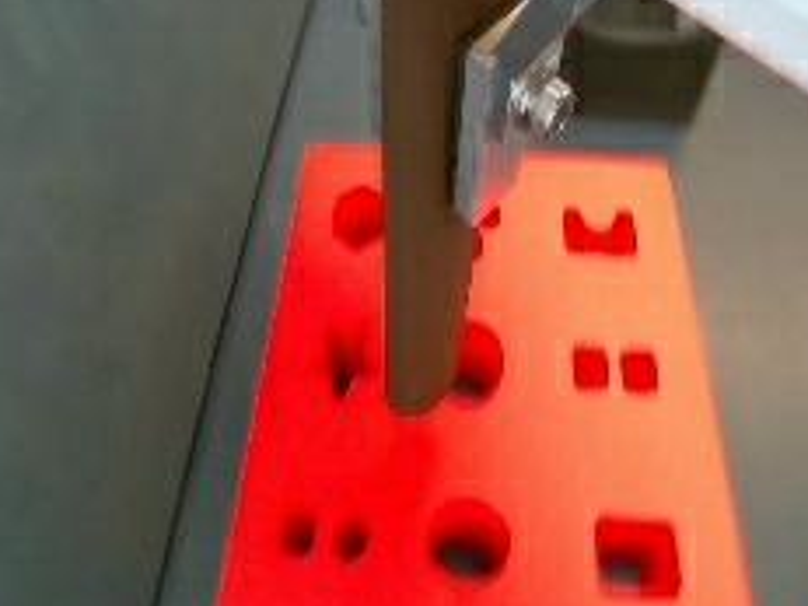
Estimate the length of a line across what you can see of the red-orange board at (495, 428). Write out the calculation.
Physical size ≈ 22.6 cm
Opposite edges: (257, 420), (719, 436)
Size in the image = √((719 - 257)² + (436 - 420)²) = 462 px
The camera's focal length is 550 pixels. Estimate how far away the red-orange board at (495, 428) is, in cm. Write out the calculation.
Distance from the camera = focal length × physical size / size in the image = 550 × 22.6 / 462 = 26.9 cm
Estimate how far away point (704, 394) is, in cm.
27.3
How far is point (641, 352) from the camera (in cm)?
28.5
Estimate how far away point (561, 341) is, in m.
0.288
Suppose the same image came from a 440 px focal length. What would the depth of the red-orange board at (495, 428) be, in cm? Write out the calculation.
Distance from the camera = focal length × physical size / size in the image = 440 × 22.6 / 462 = 21.5 cm
